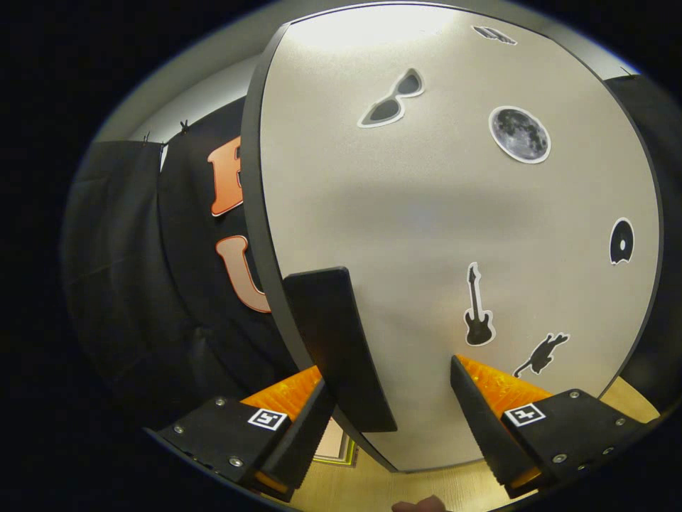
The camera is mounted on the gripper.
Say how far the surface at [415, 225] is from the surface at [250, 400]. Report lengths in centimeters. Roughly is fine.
13 cm.

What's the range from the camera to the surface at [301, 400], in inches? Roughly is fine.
4 in.

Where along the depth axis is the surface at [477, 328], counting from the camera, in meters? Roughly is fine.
0.12 m.

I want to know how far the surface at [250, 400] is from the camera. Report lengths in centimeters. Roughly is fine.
9 cm.

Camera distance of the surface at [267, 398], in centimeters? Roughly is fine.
9 cm.

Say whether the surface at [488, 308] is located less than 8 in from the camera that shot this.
Yep.

